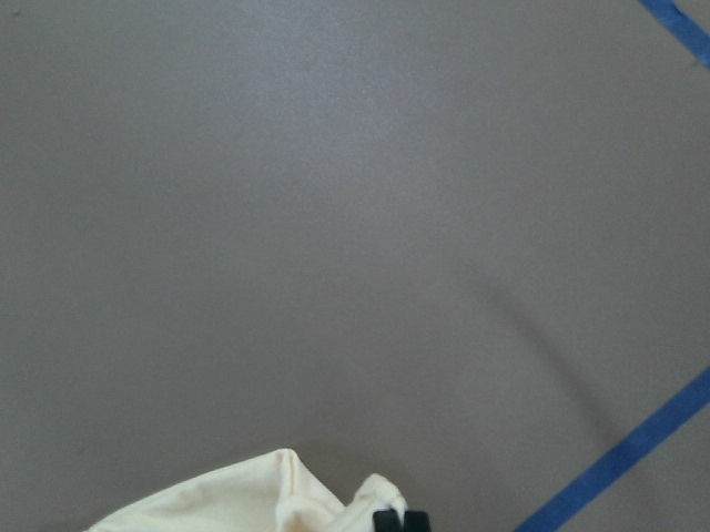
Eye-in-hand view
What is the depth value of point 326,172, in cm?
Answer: About 22.1 cm.
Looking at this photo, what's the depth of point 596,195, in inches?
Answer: About 8.2 in.
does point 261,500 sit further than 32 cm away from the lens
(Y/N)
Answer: N.
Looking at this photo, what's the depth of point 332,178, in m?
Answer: About 0.221 m.
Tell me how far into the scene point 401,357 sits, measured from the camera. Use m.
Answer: About 0.210 m.
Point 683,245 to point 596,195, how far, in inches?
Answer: About 1.5 in.
